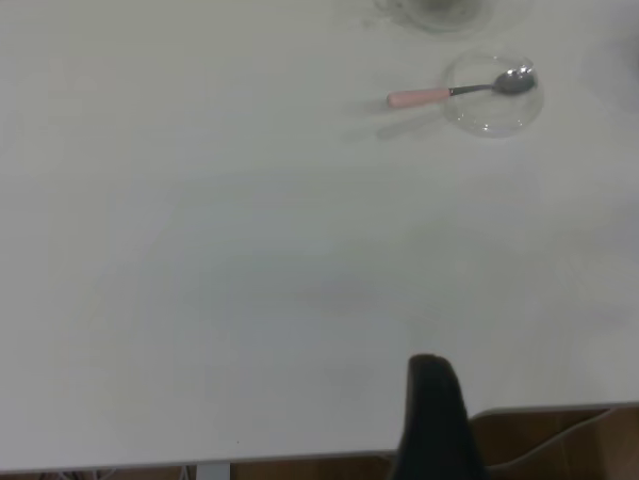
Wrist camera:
Which is the far one, the point at (62, 410) or the point at (102, 12)? Return JSON. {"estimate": "point at (102, 12)"}
Determine whether the point at (3, 386) or the point at (128, 166) is closer to the camera. Return JSON. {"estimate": "point at (3, 386)"}
What's nearer the camera in this picture, the point at (524, 380) or the point at (46, 99)? Return JSON. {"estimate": "point at (524, 380)"}
Find the distance between the point at (491, 24) and the camera. (Unit: metres) Return JSON. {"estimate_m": 0.612}
Estimate, in the real 3D scene, the distance from the point at (3, 386) to the point at (491, 24). (Unit: metres) Return JSON. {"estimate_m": 0.511}
